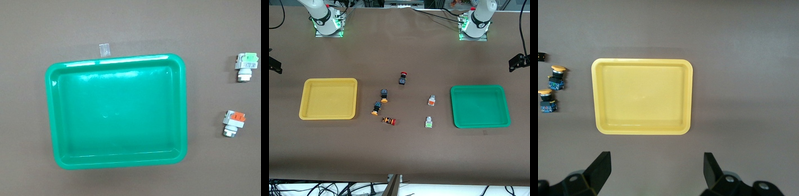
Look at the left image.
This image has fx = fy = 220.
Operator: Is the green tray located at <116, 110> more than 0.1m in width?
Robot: yes
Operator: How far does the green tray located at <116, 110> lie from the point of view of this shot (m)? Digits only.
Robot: 0.566
